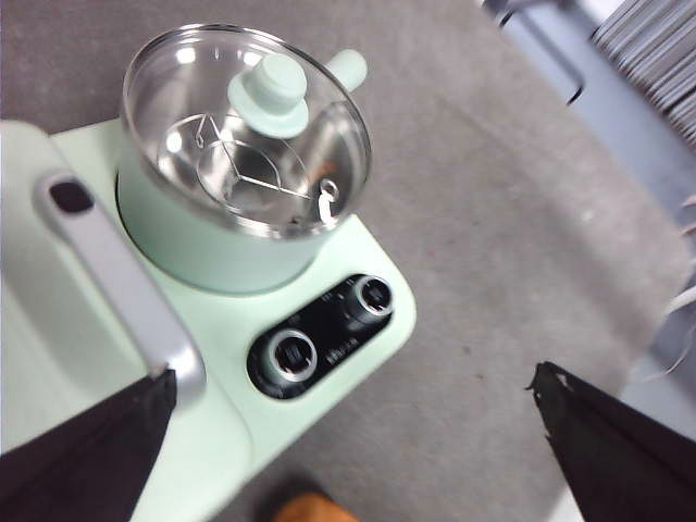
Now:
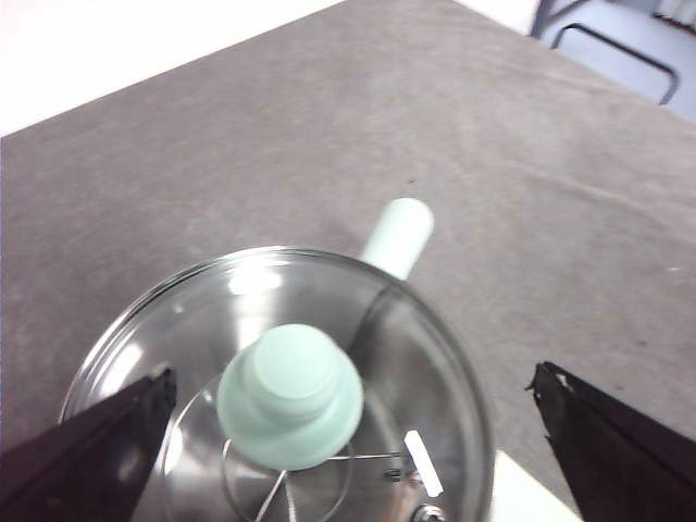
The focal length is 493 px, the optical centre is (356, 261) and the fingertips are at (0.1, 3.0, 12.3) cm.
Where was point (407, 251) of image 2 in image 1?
[350, 80]
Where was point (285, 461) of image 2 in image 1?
[262, 128]
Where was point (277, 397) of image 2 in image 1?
[271, 85]
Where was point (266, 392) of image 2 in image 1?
[267, 77]
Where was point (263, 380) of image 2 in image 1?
[267, 70]
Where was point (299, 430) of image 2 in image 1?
[273, 115]
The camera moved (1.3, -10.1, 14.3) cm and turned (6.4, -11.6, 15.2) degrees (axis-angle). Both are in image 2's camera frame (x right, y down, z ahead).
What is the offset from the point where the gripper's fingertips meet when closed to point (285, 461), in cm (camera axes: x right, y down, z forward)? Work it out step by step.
Same point in image 1: (262, 128)
Lens distortion: small
With the camera's turn undone = (262, 128) rotated by (-6.4, 11.6, -15.2) degrees = (340, 202)
Parallax in y = 202 - 461 = -259 px
Pixels from centre = 202 - 261 = -59 px
Depth = (focal length * move down - pixels from centre * move ahead) / parallax = (493 * (-10.1) - (-59) * 14.3) / (-259) = (-4979.3 - (-843.7)) / (-259) = -4135.6 / (-259) = 16.0 cm
Right of the camera = (x - centre x) * depth / focal length = (285 - 356) * 16.0 / 493 = -2.3 cm
Down from the camera = (y - centre y) * depth / focal length = (461 - 261) * 16.0 / 493 = 6.5 cm
From the fingertips = (right, down, depth) - fingertips = (-2.3, 6.5, 16.0) - (0.1, 3.0, 12.3) = (-2.4, 3.5, 3.7) cm
Between the fingers? no
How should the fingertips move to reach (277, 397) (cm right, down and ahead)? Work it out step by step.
Same point in image 1: (271, 85)
Lens distortion: small
With the camera's turn undone = (271, 85) rotated by (-6.4, 11.6, -15.2) degrees = (338, 161)
Parallax in y = 161 - 397 = -236 px
Pixels from centre = 161 - 261 = -100 px
Depth = (focal length * move down - pixels from centre * move ahead) / parallax = (493 * (-10.1) - (-100) * 14.3) / (-236) = (-4979.3 - (-1430)) / (-236) = -3549.3 / (-236) = 15.0 cm
Right of the camera = (x - centre x) * depth / focal length = (277 - 356) * 15.0 / 493 = -2.4 cm
Down from the camera = (y - centre y) * depth / focal length = (397 - 261) * 15.0 / 493 = 4.1 cm
From the fingertips = (right, down, depth) - fingertips = (-2.4, 4.1, 15.0) - (0.1, 3.0, 12.3) = (-2.5, 1.1, 2.7) cm
Between the fingers? no
